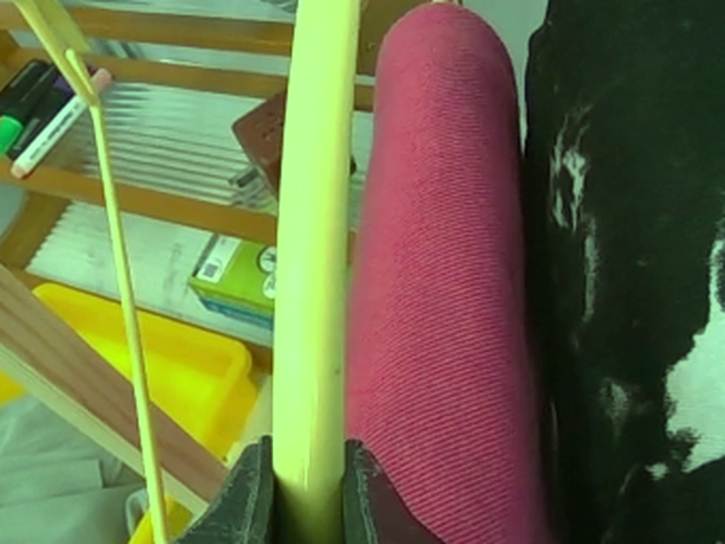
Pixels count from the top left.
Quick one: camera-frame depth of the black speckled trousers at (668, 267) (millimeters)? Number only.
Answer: 192
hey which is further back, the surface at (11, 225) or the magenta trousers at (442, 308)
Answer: surface at (11, 225)
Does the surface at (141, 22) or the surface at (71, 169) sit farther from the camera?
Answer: surface at (71, 169)
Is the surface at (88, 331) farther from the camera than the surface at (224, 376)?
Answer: Yes.
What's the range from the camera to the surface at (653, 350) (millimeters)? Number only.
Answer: 190
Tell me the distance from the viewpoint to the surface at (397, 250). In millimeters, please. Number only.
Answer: 217
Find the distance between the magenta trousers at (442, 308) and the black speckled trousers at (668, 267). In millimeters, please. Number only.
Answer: 52
